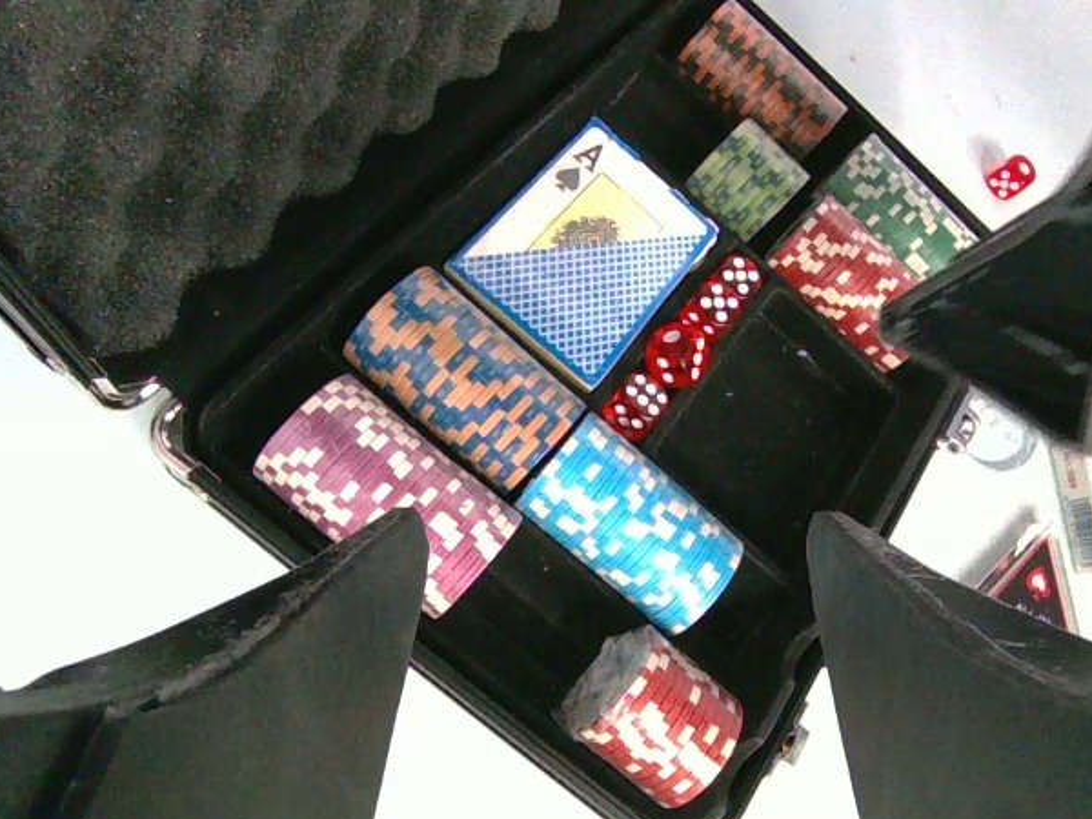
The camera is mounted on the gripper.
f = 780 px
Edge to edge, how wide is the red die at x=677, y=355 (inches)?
Close to 0.9 inches.
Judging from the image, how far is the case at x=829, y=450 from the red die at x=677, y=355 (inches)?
Looks like 3.3 inches.
